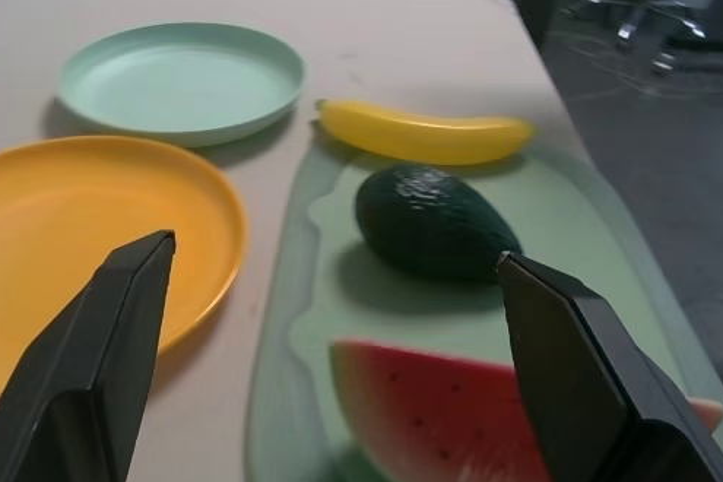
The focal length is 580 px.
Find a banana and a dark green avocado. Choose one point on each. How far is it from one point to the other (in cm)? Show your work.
Banana: at (393, 133), depth ≈ 38.5 cm
Dark green avocado: at (428, 225), depth ≈ 28.1 cm
Difference in the image plane ≈ 6.3 cm
Depth difference = 38.5 - 28.1 = 10.4 cm
Distance = sqrt(difference in the image plane^2 + depth difference^2) = sqrt(6.3^2 + 10.4^2) = 12.2 cm
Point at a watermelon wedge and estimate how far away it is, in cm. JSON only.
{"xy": [438, 419], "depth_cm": 19.4}
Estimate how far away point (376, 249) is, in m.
0.30
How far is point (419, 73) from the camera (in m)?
0.51
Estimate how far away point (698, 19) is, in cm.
231.5
